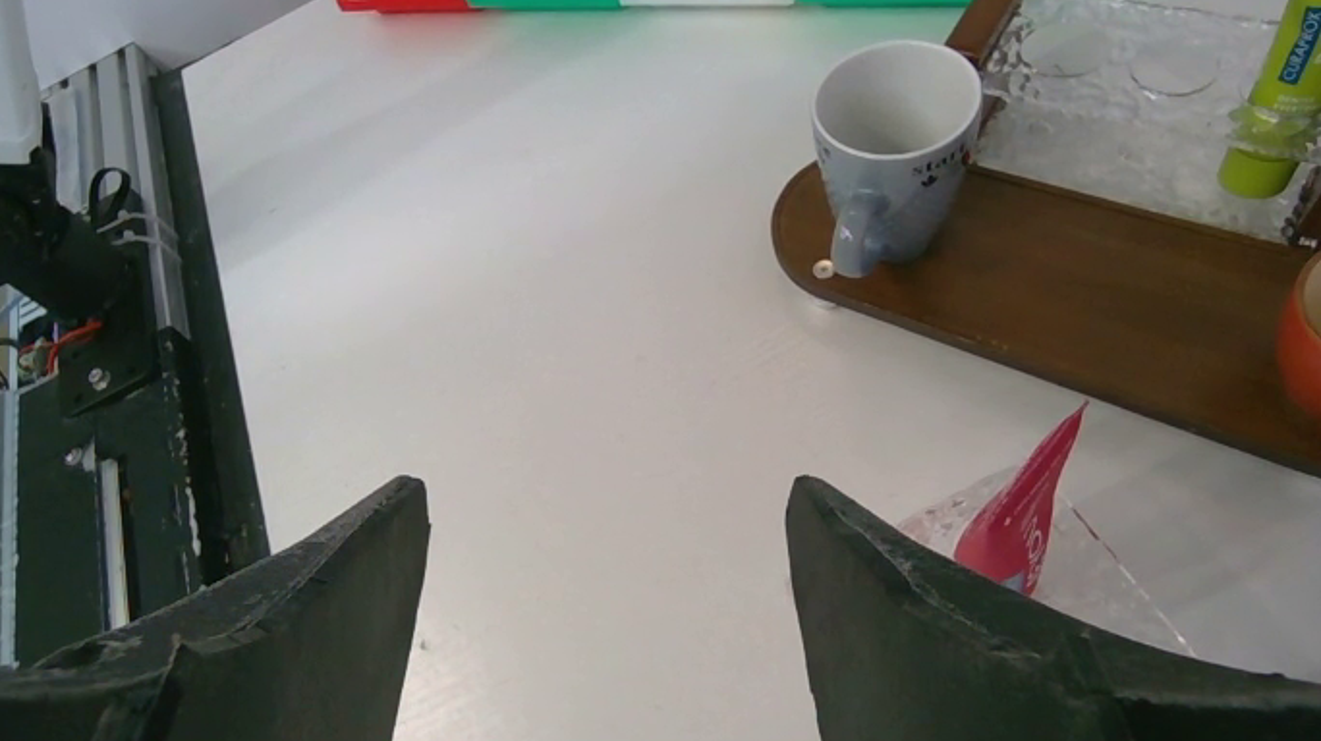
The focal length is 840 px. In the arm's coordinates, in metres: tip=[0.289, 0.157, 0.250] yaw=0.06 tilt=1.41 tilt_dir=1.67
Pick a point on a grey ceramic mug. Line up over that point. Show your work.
Grey ceramic mug: pixel (897, 99)
Where the gripper would land: (770, 709)
Error right in the image: about 0.091 m
Error up in the image: about 0.242 m
Image right, in the arm's axes = (cos(yaw), sin(yaw)) = (cos(0.06), sin(0.06)) = (0.998, 0.060)
Image up, in the arm's axes = (-sin(yaw), cos(yaw)) = (-0.060, 0.998)
Move = error right * image right + error up * image up = 0.091 * (0.998, 0.060) + 0.242 * (-0.060, 0.998) = (0.076, 0.247) m
Goal = tip + move = (0.289, 0.157) + (0.076, 0.247) = (0.365, 0.404) m
Length of the move = sqrt(0.076^2 + 0.247^2) = 0.258 m
Lined up before the move (within 0.02 m)? 0.258 >= 0.02, so no
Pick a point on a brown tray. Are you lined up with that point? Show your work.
Brown tray: pixel (1113, 298)
Where the gripper would land: (770, 709)
Error right in the image: about 0.173 m
Error up in the image: about 0.167 m
Image right, in the arm's axes = (cos(yaw), sin(yaw)) = (cos(0.06), sin(0.06)) = (0.998, 0.060)
Image up, in the arm's axes = (-sin(yaw), cos(yaw)) = (-0.060, 0.998)
Move = error right * image right + error up * image up = 0.173 * (0.998, 0.060) + 0.167 * (-0.060, 0.998) = (0.163, 0.177) m
Goal = tip + move = (0.289, 0.157) + (0.163, 0.177) = (0.452, 0.334) m
Length of the move = sqrt(0.163^2 + 0.177^2) = 0.241 m
Lined up (within 0.02 m)? 0.241 >= 0.02, so no
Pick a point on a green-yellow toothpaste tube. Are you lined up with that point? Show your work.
Green-yellow toothpaste tube: pixel (1300, 85)
Where the gripper would land: (770, 709)
Error right in the image: about 0.250 m
Error up in the image: about 0.224 m
Image right, in the arm's axes = (cos(yaw), sin(yaw)) = (cos(0.06), sin(0.06)) = (0.998, 0.060)
Image up, in the arm's axes = (-sin(yaw), cos(yaw)) = (-0.060, 0.998)
Move = error right * image right + error up * image up = 0.250 * (0.998, 0.060) + 0.224 * (-0.060, 0.998) = (0.236, 0.239) m
Goal = tip + move = (0.289, 0.157) + (0.236, 0.239) = (0.525, 0.396) m
Length of the move = sqrt(0.236^2 + 0.239^2) = 0.336 m
Lined up (within 0.02 m)? 0.336 >= 0.02, so no
